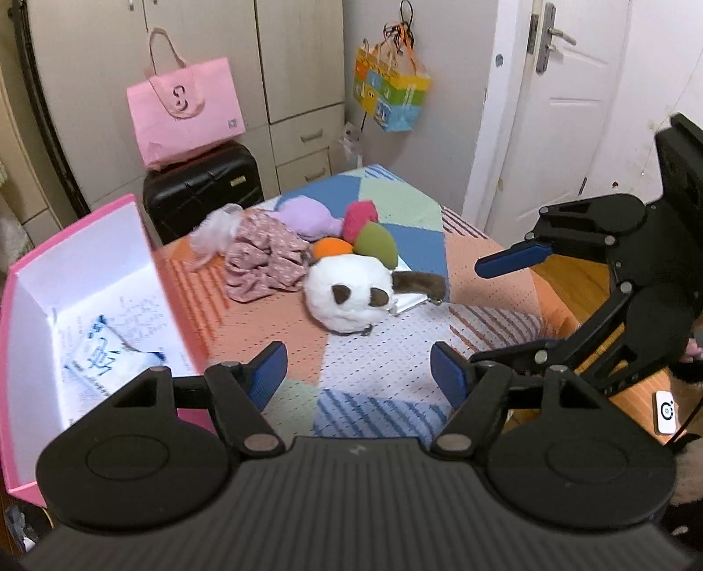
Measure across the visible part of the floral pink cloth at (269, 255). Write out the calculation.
True size ≈ 9.3 cm
Edges: (249, 301), (284, 225)
Size in the image = √((284 - 249)² + (301 - 225)²) = 84 px
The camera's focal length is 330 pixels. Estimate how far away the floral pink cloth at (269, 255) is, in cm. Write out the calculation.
Depth = focal length · true size / size in the image = 330 · 9.3 / 84 = 36.5 cm
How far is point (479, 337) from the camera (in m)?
0.32
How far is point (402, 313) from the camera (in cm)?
34.4
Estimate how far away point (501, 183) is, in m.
0.96
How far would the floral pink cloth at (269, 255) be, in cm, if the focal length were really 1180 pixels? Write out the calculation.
Depth = focal length · true size / size in the image = 1180 · 9.3 / 84 = 130.6 cm
